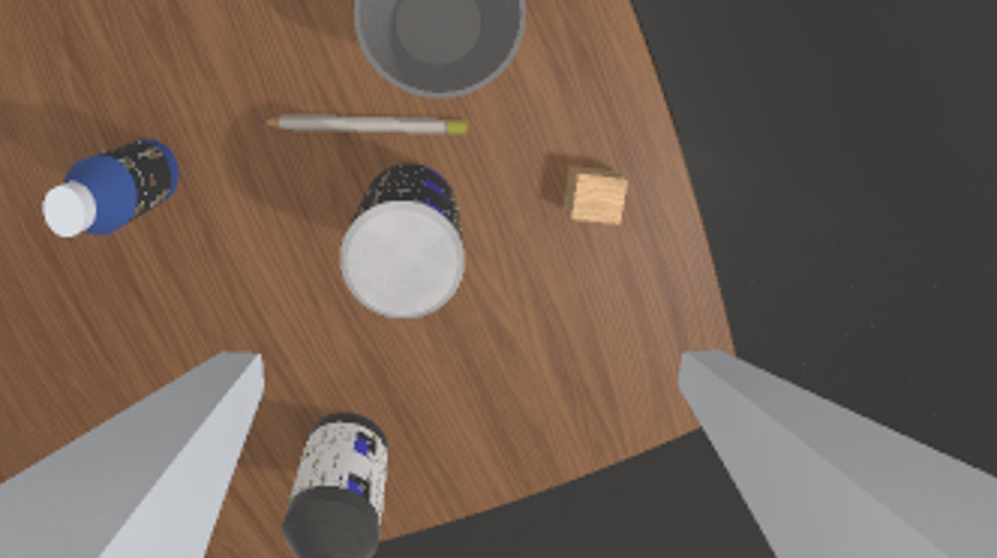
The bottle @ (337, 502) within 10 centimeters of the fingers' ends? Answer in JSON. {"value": false}
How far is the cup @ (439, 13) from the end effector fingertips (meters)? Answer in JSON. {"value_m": 0.341}
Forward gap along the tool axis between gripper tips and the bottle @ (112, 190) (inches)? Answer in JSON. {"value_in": 9.6}
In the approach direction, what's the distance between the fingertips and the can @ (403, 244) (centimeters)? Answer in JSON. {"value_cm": 21.4}
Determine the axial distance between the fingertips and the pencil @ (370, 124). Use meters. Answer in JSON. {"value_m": 0.325}
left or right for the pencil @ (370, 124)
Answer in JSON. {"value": "left"}
